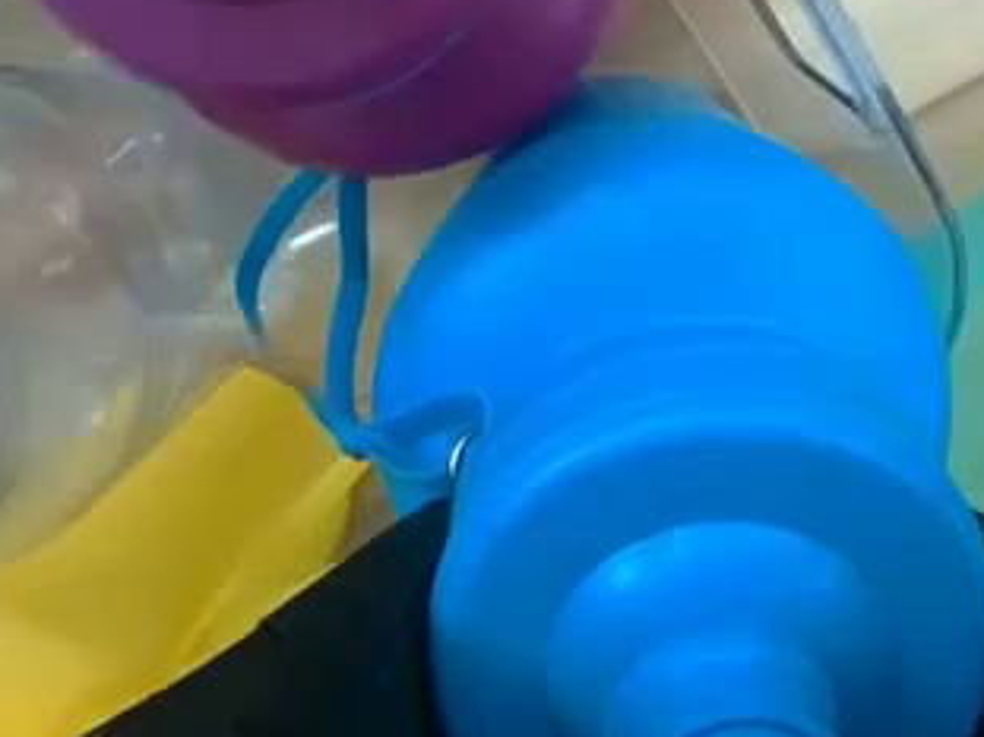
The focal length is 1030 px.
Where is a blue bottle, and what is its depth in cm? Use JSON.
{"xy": [713, 621], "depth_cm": 7.3}
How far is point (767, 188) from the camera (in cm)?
11.5
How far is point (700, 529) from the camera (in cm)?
7.6
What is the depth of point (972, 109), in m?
0.27
